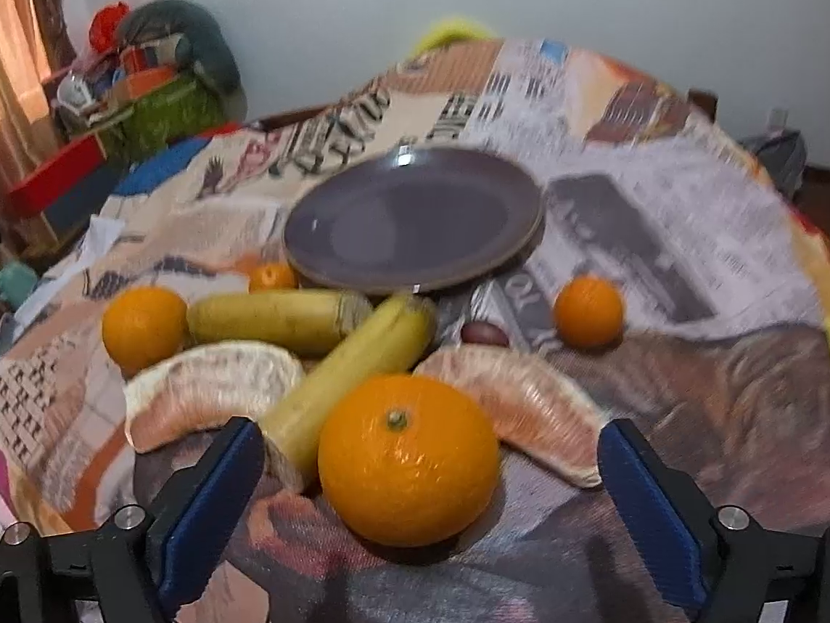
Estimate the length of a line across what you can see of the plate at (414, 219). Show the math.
Real size ~ 19.4 cm
Edges: (284, 229), (543, 209)
Apparent size = sqrt((543 - 284)**2 + (229 - 209)**2) = 260 px
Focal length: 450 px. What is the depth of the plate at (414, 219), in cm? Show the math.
Depth = focal length * real size / apparent size = 450 * 19.4 / 260 = 33.6 cm
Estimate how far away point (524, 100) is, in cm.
56.1
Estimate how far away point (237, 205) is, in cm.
38.9
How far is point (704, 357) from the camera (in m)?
0.220
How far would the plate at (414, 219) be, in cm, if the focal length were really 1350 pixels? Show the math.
Depth = focal length * real size / apparent size = 1350 * 19.4 / 260 = 100.7 cm
